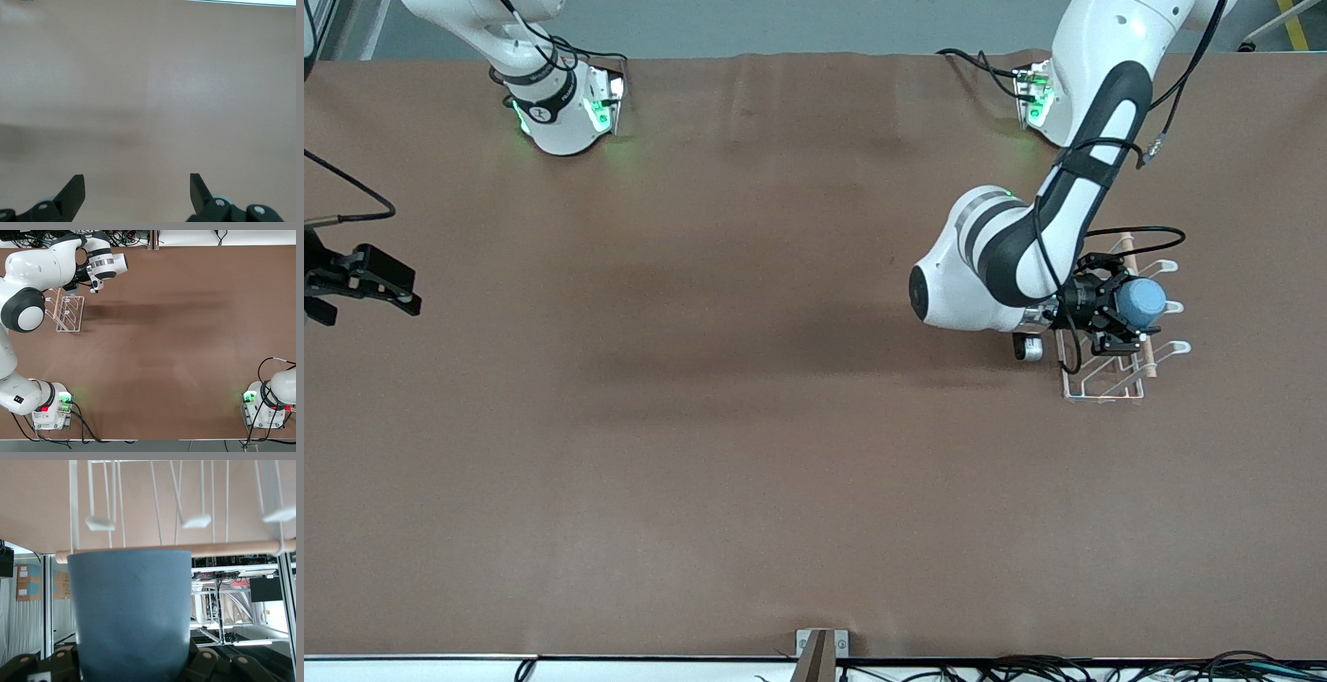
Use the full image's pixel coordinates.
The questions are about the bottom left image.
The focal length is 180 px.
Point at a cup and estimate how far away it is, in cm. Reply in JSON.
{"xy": [131, 612], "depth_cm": 9.3}
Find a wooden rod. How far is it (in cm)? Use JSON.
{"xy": [231, 547], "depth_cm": 18.3}
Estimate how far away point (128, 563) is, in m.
0.090
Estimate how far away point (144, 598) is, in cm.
9.3
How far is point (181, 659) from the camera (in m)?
0.106
